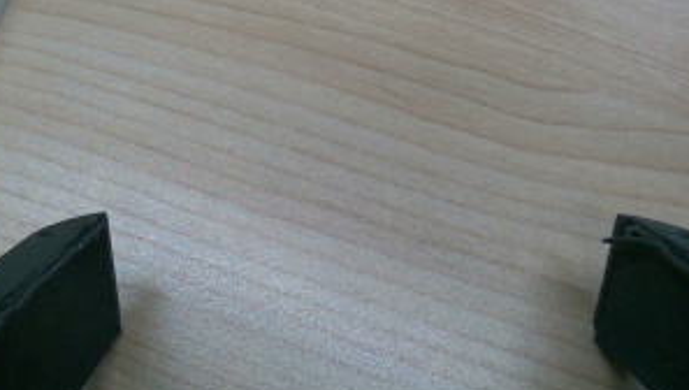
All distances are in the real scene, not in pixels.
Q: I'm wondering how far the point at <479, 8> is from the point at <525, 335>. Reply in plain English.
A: As the crow flies, the point at <525, 335> to the point at <479, 8> is 87 mm.
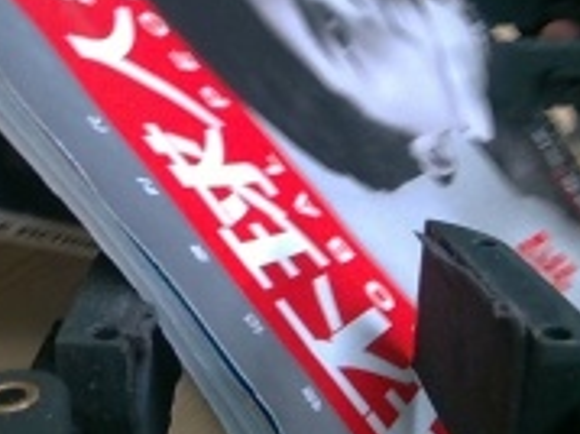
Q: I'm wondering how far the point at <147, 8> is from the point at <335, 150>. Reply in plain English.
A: As the crow flies, the point at <335, 150> to the point at <147, 8> is 53 mm.
